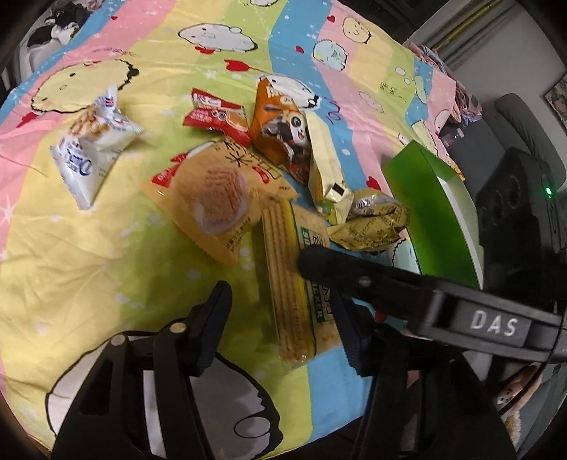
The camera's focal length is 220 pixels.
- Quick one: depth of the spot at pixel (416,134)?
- 20.7 inches or so.
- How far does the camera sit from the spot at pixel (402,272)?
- 2.9 inches, roughly.
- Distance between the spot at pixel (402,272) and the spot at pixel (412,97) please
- Somewhere around 28.0 inches.
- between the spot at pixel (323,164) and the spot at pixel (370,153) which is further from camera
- It would be the spot at pixel (370,153).
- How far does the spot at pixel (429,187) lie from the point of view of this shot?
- Close to 8.4 inches.
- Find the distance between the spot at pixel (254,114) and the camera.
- About 7.1 inches.
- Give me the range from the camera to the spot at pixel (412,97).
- 19.7 inches, roughly.
